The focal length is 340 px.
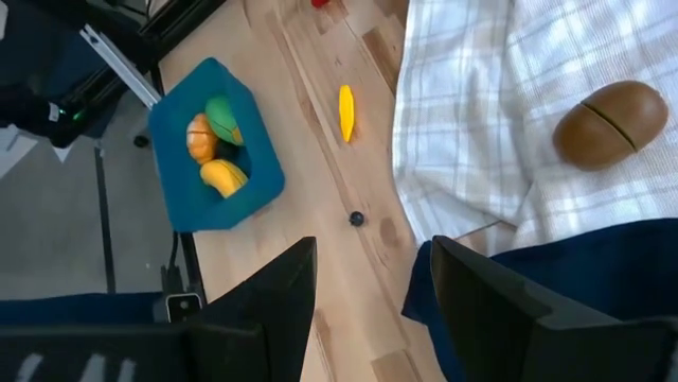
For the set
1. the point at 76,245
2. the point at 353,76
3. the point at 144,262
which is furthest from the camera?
the point at 76,245

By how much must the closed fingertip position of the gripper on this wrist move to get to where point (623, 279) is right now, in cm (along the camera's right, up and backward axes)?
(17.2, -3.9, -11.3)

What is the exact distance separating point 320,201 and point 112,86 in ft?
1.607

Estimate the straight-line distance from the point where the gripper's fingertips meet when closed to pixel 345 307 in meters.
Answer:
0.252

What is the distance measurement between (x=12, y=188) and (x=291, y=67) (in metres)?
3.384

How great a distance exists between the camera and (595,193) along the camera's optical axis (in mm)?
250

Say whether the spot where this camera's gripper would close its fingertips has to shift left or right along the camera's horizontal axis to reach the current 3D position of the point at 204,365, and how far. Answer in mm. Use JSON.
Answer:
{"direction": "left", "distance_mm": 26}

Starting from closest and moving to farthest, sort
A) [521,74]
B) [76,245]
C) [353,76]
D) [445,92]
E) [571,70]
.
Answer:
[571,70] < [521,74] < [445,92] < [353,76] < [76,245]

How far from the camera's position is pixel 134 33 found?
1.778 feet

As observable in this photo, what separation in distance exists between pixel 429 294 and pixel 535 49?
0.743ft

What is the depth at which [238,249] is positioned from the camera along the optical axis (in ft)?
1.371

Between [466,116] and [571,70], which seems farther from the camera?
[466,116]

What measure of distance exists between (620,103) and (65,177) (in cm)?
297.0

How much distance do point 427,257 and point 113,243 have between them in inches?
84.49

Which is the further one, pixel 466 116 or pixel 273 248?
pixel 273 248

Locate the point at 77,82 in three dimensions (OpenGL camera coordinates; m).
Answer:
(-0.502, 0.204, -0.635)

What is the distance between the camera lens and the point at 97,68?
63.3cm

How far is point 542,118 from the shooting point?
0.278 m

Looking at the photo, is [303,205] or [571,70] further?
[303,205]

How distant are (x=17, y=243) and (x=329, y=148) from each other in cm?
313.3

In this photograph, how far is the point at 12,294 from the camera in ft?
7.598

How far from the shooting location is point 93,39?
50.0 centimetres

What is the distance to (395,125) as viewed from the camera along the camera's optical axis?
354 millimetres

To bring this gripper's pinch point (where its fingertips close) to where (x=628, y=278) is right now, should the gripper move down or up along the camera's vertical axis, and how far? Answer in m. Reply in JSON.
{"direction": "down", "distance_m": 0.038}

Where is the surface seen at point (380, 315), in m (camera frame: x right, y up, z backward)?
(0.034, -0.118, -0.324)

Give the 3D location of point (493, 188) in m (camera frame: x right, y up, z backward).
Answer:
(0.125, 0.002, -0.290)

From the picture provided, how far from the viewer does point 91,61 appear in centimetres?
61.5
